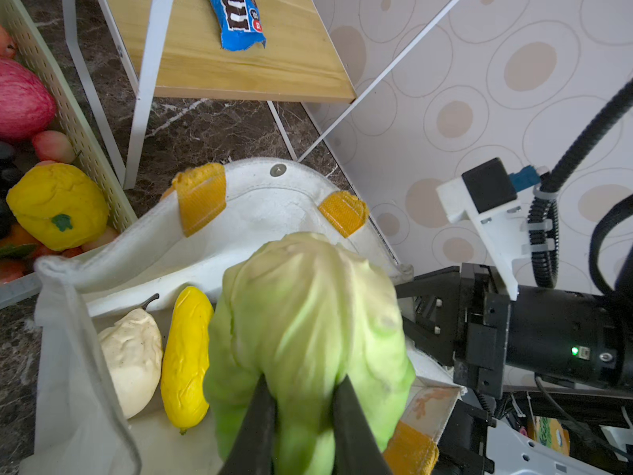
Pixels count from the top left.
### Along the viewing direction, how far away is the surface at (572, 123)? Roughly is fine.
about 411 mm

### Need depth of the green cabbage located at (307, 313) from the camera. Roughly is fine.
about 81 mm

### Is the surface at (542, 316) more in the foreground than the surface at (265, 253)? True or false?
false

